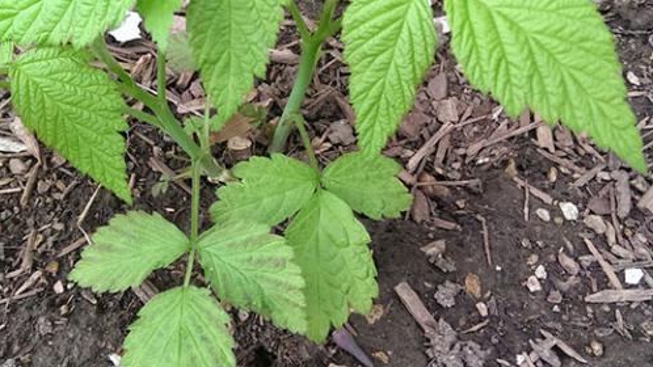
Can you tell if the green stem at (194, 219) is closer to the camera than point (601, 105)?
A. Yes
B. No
B. No
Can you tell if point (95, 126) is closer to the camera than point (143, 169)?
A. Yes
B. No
A. Yes
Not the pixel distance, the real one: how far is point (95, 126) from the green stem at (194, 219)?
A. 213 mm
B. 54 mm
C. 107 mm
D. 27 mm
B. 54 mm
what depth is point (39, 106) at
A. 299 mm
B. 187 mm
A. 299 mm
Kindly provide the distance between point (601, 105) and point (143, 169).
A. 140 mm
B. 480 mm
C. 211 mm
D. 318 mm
C. 211 mm
